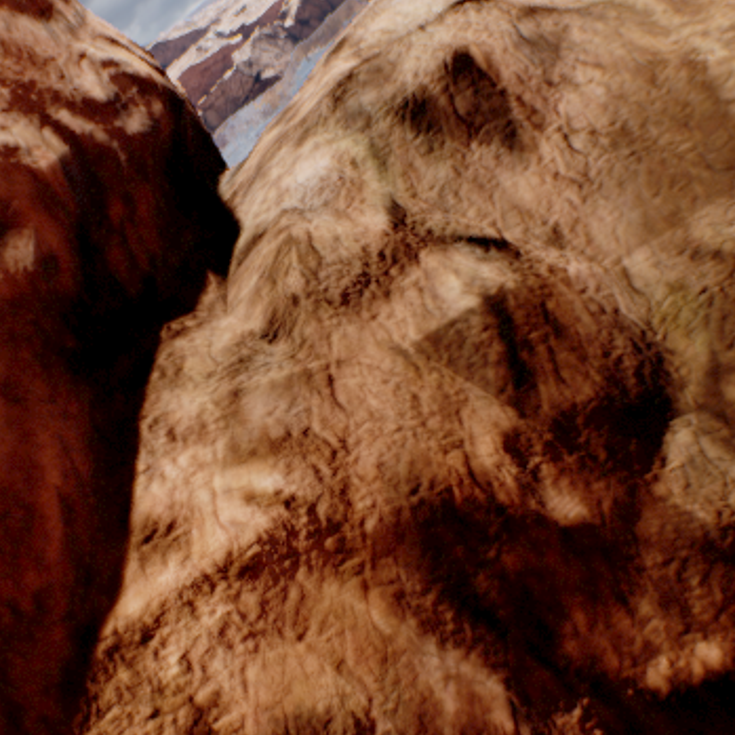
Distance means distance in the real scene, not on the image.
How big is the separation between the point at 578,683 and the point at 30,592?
2.39m

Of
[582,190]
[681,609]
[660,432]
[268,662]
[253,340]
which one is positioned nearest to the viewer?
[268,662]

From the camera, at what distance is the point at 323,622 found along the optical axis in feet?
8.96

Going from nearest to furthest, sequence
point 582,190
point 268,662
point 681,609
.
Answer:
1. point 268,662
2. point 681,609
3. point 582,190

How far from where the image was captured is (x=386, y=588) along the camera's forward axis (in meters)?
2.89

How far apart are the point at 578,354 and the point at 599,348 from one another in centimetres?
13

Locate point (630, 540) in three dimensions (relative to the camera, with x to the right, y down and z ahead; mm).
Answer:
(1249, 845, 3340)

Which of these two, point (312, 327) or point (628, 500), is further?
point (312, 327)

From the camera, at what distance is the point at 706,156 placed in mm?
4218

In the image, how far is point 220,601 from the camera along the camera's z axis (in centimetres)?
262

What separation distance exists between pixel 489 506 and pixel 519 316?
110 centimetres

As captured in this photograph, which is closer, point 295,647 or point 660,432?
point 295,647

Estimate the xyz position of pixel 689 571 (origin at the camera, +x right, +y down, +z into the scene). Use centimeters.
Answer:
(147, 96, 323)

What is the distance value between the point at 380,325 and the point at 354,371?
15.8 inches

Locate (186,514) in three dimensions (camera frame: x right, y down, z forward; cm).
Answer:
(-82, 66, 290)

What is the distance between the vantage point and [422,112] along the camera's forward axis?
503 cm

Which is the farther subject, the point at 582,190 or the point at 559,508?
the point at 582,190

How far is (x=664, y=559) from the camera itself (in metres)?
3.28

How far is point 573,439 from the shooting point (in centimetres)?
352

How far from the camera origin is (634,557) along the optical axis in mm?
3306

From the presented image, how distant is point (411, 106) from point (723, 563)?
141 inches

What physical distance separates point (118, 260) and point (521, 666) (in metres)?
3.07

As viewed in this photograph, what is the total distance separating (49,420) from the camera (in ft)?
9.20
